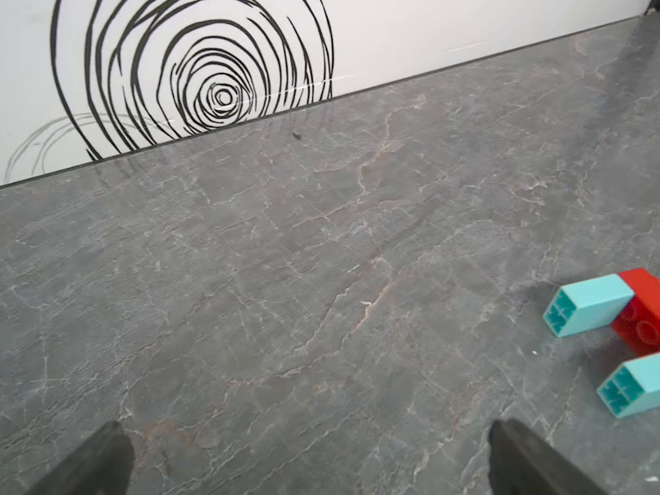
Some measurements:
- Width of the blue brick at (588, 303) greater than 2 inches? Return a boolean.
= False
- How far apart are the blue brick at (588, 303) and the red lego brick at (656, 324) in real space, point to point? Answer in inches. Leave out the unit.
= 1.4
